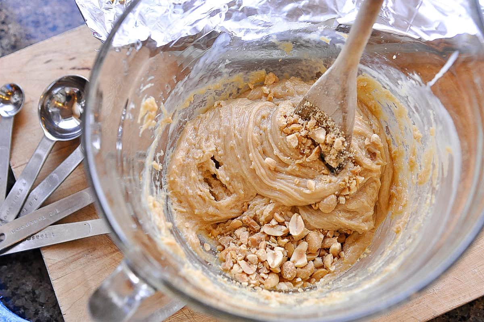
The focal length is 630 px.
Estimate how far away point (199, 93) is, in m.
0.485
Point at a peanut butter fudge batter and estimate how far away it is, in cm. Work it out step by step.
Position in the image: (280, 187)
Opposite edges: (169, 185), (394, 189)
Apparent span = √((394 - 169)² + (189 - 185)²) = 225 px
Actual span ≈ 16.6 cm
Depth = focal length × actual span / apparent span = 630 × 16.6 / 225 = 46.5 cm
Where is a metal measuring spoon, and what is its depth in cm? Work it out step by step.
Position in the image: (52, 181)
Opposite edges: (19, 216), (83, 148)
Apparent span = √((83 - 19)² + (216 - 148)²) = 93 px
Actual span ≈ 7.4 cm
Depth = focal length × actual span / apparent span = 630 × 7.4 / 93 = 50.1 cm
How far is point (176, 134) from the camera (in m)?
0.482
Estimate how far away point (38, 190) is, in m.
0.500
